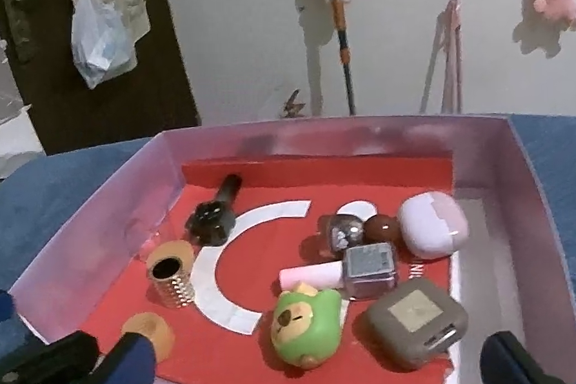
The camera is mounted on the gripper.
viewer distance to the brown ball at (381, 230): 27cm
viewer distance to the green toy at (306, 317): 20cm
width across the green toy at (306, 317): 4cm
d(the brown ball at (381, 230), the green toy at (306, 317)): 9cm
